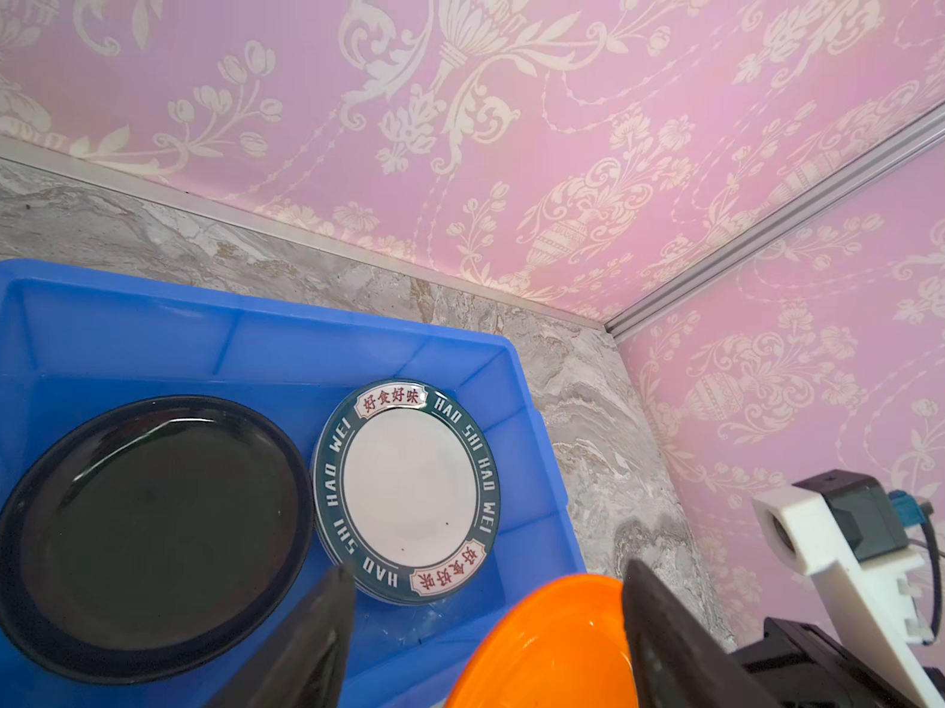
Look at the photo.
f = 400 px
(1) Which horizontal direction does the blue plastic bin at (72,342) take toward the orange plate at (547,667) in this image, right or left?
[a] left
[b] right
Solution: b
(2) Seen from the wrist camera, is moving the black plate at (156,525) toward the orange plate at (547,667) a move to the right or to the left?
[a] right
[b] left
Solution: a
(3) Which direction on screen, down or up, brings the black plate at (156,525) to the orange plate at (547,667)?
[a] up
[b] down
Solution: b
